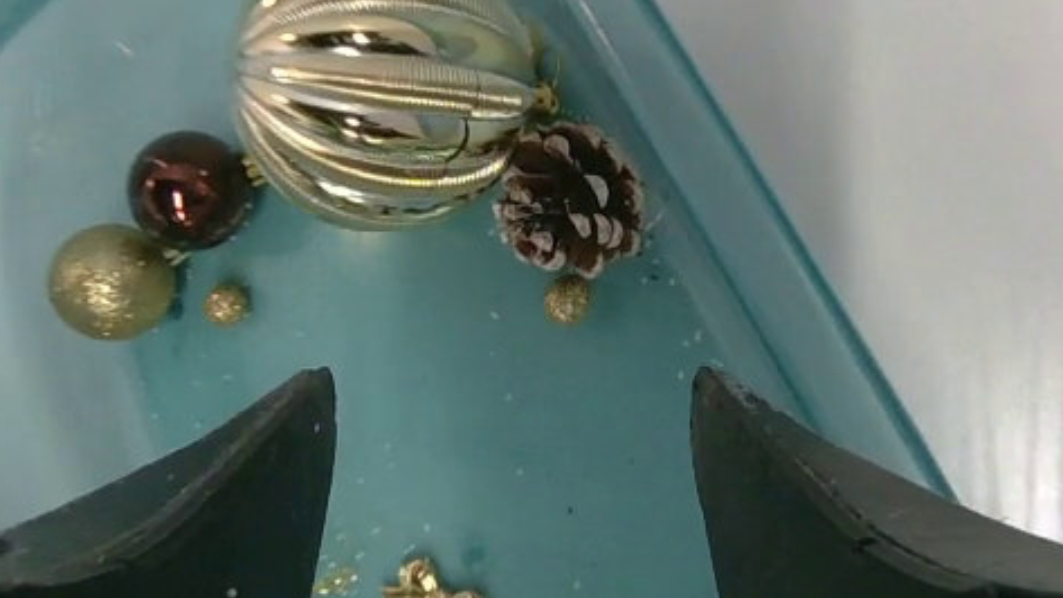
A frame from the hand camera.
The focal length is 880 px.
Input: Taking error as where the robot ended minus where it should be, in image x increasing rightward: if it should be at the dark red ball near (189,189) but ended at the silver ribbed ball near (389,93), is the error negative or positive?
A: positive
B: negative
Output: A
Input: Suppose the right arm holds the silver ribbed ball near (389,93) and the left arm holds the dark red ball near (189,189), each across its width. Which arm has its fingers closer together, left arm or right arm?
A: right arm
B: left arm
Output: B
Input: If the left arm grips the dark red ball near (189,189) across its width and the right arm grips the silver ribbed ball near (389,93) the same way, which arm's gripper is open wider, left arm or right arm?
A: right arm
B: left arm
Output: A
Input: To crop the dark red ball near (189,189) out of the photo while keeping the silver ribbed ball near (389,93), which edge should you trim from: bottom or top?
A: bottom
B: top
Output: A
